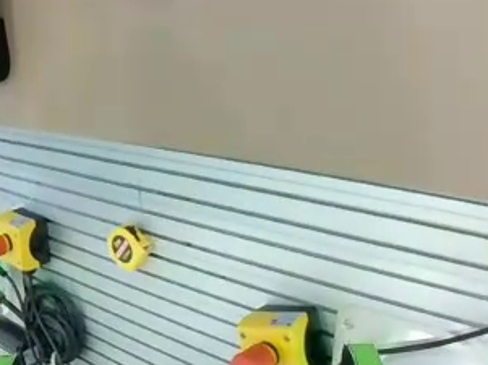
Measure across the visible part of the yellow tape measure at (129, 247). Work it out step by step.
True span ≈ 5.8 cm
Edge pixels: (113, 231), (143, 261)
Span in pixels = √((143 - 113)² + (261 - 231)²) = 42 px
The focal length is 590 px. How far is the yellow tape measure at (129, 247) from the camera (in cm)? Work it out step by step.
Depth = focal length · true span / span in pixels = 590 · 5.8 / 42 = 81.5 cm
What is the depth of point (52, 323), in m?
0.97
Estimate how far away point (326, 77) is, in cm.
40.2
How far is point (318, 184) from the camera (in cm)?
58.4
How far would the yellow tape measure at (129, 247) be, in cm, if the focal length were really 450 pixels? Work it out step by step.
Depth = focal length · true span / span in pixels = 450 · 5.8 / 42 = 62.1 cm
